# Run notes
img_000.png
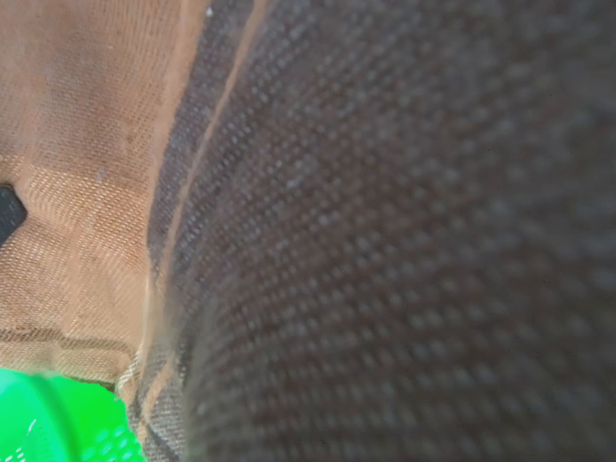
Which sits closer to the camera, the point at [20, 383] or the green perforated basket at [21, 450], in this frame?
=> the point at [20, 383]
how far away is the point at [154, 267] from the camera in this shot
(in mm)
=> 107 mm.
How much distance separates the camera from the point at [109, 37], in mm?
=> Around 102 mm.
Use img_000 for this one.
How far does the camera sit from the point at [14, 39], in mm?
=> Somewhere near 103 mm.
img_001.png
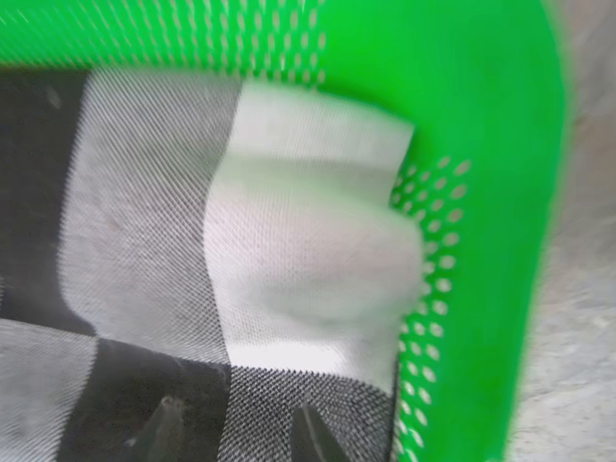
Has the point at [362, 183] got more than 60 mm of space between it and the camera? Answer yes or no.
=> Yes
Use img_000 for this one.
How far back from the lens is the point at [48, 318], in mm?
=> Roughly 144 mm.
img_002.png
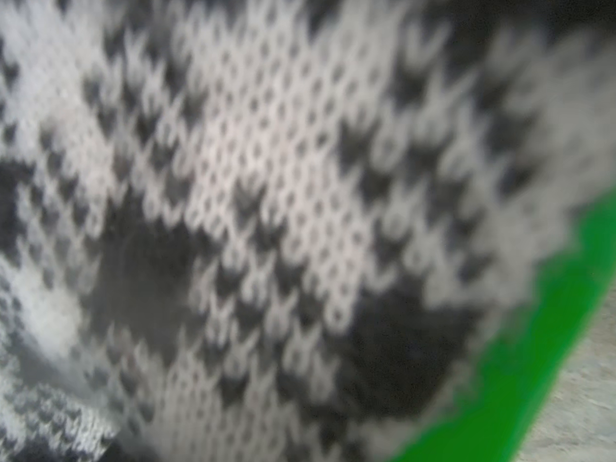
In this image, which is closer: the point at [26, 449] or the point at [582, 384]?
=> Going with the point at [26, 449].
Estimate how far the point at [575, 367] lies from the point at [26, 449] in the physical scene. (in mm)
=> 217 mm
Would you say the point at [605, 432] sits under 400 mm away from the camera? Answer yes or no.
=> Yes
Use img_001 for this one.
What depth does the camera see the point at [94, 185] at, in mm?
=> Looks like 134 mm.
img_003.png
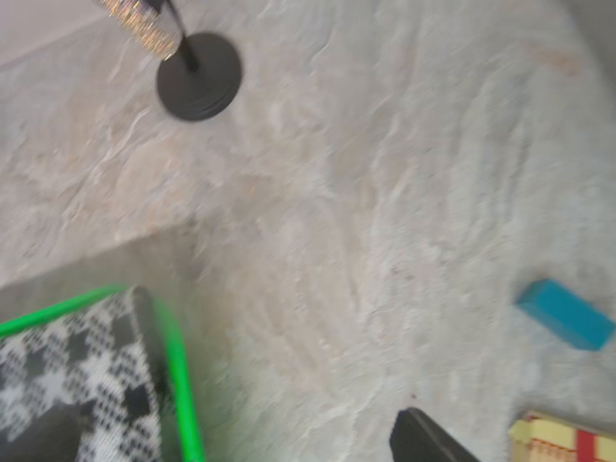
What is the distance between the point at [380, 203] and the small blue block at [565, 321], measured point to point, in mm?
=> Just about 163 mm.
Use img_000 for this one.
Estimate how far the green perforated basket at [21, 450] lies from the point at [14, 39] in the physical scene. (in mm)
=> Approximately 461 mm.
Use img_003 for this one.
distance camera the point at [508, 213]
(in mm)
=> The camera is 348 mm from the point at [508, 213].
